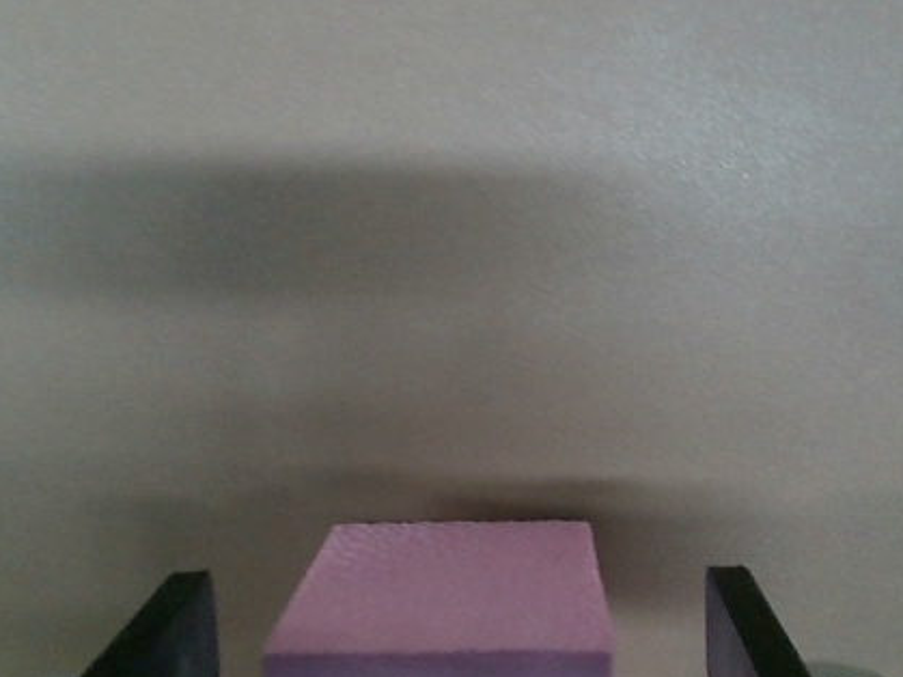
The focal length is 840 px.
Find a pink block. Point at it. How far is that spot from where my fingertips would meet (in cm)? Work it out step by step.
Where the fingertips would meet: at (463, 581), depth ≈ 16.4 cm
Pink block: at (436, 654), depth ≈ 13.4 cm
Forward = object depth − fingertip depth = 13.4 − 16.4 = -3.0 cm
Right of the fingertips ≈ -0.2 cm
Down from the fingertips ≈ 0.1 cm
Total distance = √(forward² + right² + down²) = √((-3.0)² + (-0.2)² + 0.1²) = 3.0 cm
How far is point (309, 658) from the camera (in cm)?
13.4
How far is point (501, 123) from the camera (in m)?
0.183
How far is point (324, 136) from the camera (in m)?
0.183
